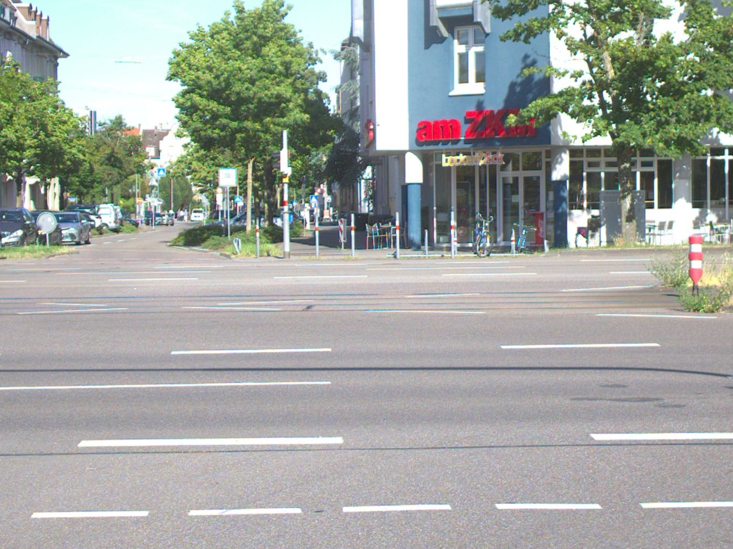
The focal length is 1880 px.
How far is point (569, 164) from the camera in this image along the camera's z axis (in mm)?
55185

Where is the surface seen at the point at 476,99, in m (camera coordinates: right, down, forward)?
(3.25, -5.16, 55.71)

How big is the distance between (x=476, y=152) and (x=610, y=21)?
35.3 feet

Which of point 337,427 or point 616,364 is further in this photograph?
point 616,364

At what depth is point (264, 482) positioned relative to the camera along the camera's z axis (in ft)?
32.1

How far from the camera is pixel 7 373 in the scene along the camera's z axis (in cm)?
1561

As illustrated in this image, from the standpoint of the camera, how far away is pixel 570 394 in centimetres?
1350

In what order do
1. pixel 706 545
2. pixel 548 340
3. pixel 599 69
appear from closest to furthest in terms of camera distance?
1. pixel 706 545
2. pixel 548 340
3. pixel 599 69

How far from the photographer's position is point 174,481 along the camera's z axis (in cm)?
976

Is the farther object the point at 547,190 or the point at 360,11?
the point at 547,190

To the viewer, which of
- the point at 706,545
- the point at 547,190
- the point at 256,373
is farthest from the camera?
the point at 547,190

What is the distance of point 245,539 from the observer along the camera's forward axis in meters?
8.24

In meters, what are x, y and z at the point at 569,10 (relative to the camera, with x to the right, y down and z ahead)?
(5.05, -6.55, 46.72)

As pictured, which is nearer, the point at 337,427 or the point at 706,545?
the point at 706,545

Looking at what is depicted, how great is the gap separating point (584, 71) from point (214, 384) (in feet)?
136

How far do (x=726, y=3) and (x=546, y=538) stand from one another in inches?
1910

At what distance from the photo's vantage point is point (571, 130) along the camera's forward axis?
53.9 m

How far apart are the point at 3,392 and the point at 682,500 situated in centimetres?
655

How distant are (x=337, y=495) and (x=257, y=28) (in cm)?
6256

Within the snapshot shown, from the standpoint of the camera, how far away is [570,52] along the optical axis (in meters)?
53.8

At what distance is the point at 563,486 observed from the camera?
375 inches

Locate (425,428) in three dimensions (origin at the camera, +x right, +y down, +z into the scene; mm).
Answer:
(368, 960, 11812)

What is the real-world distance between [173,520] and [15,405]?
16.2 feet
